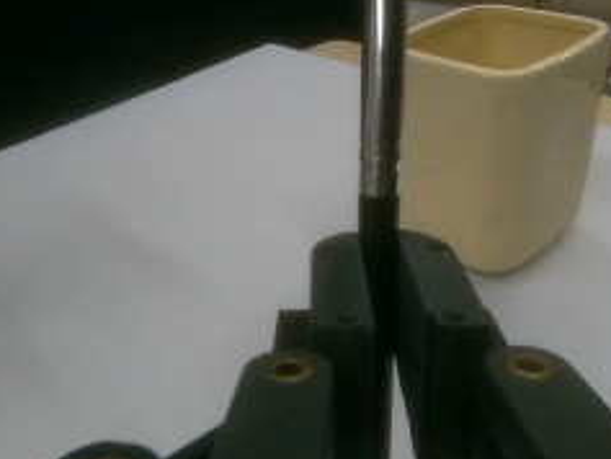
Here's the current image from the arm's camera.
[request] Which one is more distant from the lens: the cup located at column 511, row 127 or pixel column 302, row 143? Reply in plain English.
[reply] My answer is pixel column 302, row 143.
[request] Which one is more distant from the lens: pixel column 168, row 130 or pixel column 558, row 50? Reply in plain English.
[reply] My answer is pixel column 168, row 130.
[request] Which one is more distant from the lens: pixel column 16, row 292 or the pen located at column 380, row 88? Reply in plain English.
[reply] My answer is pixel column 16, row 292.
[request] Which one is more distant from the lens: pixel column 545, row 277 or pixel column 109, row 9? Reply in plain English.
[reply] My answer is pixel column 109, row 9.
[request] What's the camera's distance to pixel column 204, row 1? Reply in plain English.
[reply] That's 799 millimetres.
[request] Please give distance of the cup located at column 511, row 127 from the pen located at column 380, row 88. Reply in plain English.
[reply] My estimate is 172 millimetres.
